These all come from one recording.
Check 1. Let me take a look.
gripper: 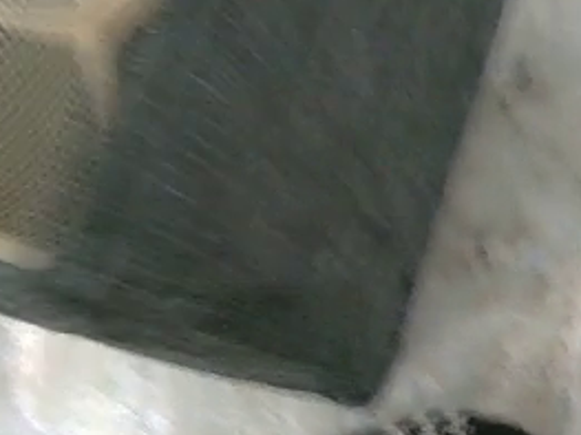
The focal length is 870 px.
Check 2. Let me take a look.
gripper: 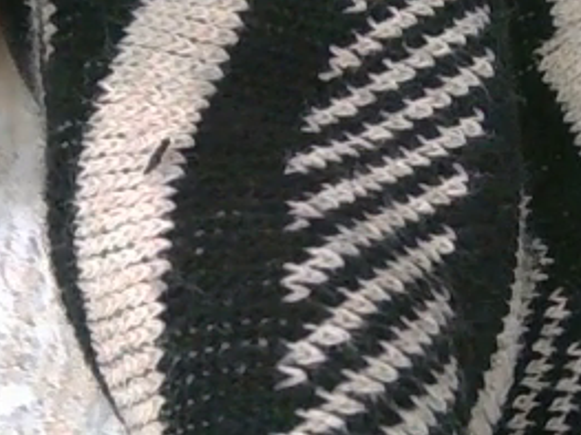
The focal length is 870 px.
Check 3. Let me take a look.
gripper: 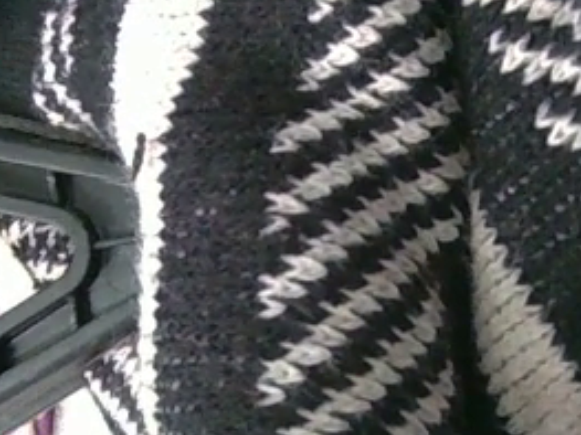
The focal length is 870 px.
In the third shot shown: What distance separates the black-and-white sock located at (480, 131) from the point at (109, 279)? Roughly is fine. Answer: My estimate is 5cm.
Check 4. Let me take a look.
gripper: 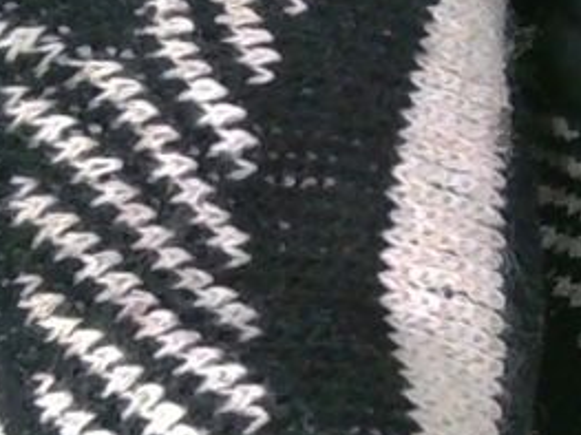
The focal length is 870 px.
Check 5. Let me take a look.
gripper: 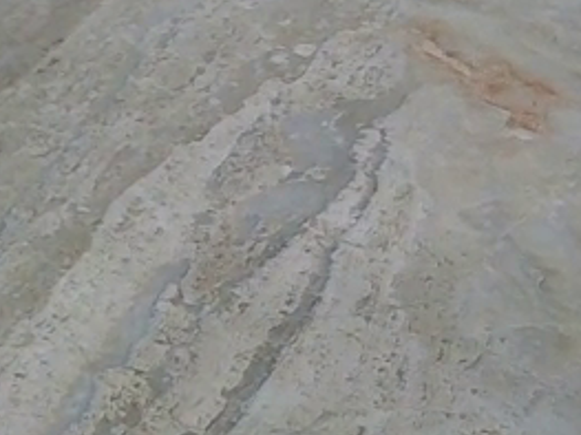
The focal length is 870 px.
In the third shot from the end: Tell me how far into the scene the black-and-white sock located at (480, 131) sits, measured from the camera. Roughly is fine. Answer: Maybe 8cm.
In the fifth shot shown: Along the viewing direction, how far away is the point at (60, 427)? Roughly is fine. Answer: About 16cm.
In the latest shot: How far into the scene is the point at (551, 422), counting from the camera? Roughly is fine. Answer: I'd estimate 15cm.
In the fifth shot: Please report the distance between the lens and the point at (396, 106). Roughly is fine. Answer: 22cm from the camera.
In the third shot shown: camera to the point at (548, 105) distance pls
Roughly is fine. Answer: 7cm or so.
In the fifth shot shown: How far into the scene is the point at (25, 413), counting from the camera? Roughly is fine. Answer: Around 16cm.
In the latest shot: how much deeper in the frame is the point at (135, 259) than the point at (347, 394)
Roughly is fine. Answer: About 3cm.
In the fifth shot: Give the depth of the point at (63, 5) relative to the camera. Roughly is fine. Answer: It's about 27cm away.
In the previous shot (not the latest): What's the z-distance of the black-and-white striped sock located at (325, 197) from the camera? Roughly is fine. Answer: Its depth is about 7cm.
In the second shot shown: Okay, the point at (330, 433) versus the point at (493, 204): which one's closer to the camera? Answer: The point at (330, 433) is nearer.
